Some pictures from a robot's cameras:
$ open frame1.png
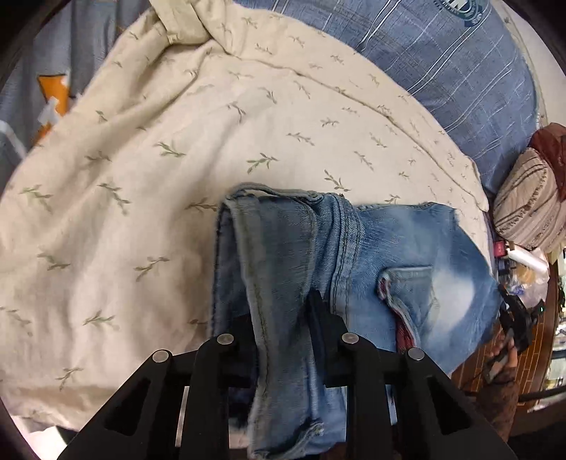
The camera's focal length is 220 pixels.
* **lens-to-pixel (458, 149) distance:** 42 cm
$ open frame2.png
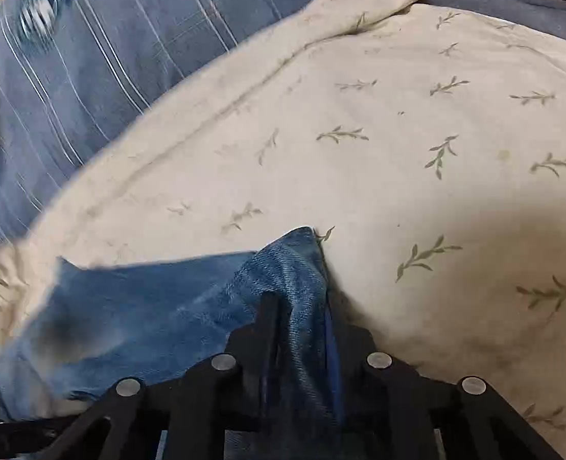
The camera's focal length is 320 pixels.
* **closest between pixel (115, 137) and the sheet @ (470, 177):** the sheet @ (470, 177)
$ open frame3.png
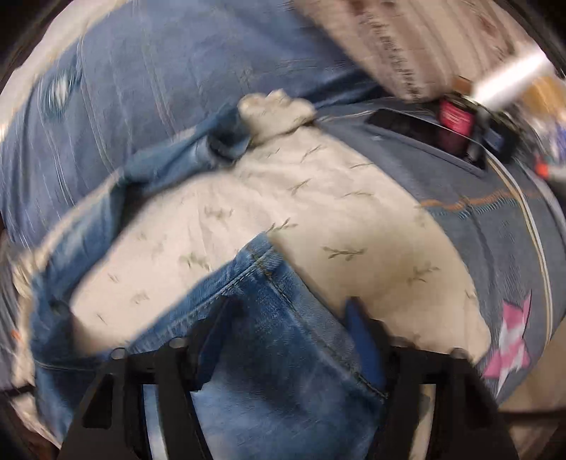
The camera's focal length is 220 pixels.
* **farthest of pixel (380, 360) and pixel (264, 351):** pixel (264, 351)
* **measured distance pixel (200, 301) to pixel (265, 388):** 7 cm
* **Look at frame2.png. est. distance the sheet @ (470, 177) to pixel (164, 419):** 14 cm
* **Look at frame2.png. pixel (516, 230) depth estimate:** 10 cm
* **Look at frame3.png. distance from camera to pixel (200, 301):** 14 cm
